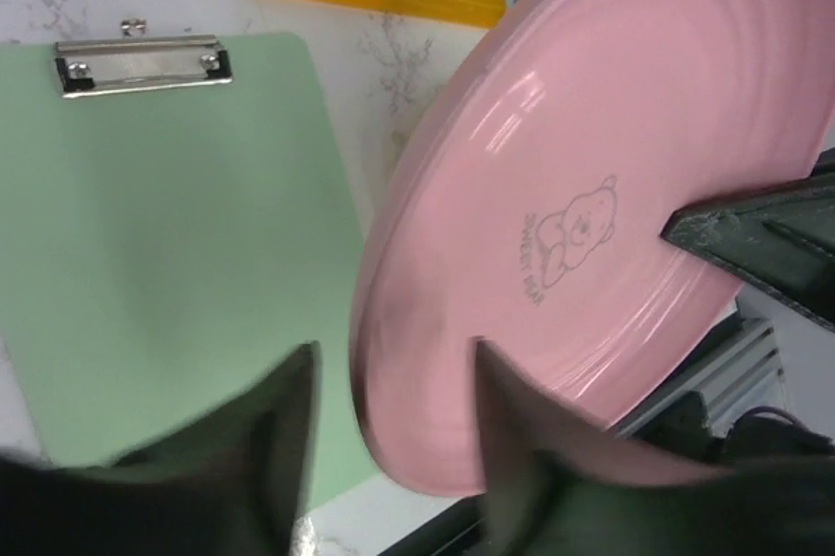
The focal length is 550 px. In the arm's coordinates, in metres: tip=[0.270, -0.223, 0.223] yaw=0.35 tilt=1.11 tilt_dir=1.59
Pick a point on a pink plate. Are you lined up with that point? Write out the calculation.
Pink plate: pixel (655, 82)
Where the gripper would land if lowered straight down: (393, 353)
Offset right in the image ≈ 0.071 m
Offset up in the image ≈ 0.082 m
Image right, in the arm's axes = (cos(yaw), sin(yaw)) = (cos(0.35), sin(0.35)) = (0.939, 0.343)
Image up, in the arm's axes = (-sin(yaw), cos(yaw)) = (-0.343, 0.939)
Move = offset right * image right + offset up * image up = 0.071 * (0.939, 0.343) + 0.082 * (-0.343, 0.939) = (0.039, 0.101) m
Goal = tip + move = (0.270, -0.223) + (0.039, 0.101) = (0.309, -0.122) m
Length of the move = sqrt(0.039^2 + 0.101^2) = 0.108 m
Lined up (within 0.02 m)? 0.108 >= 0.02, so no
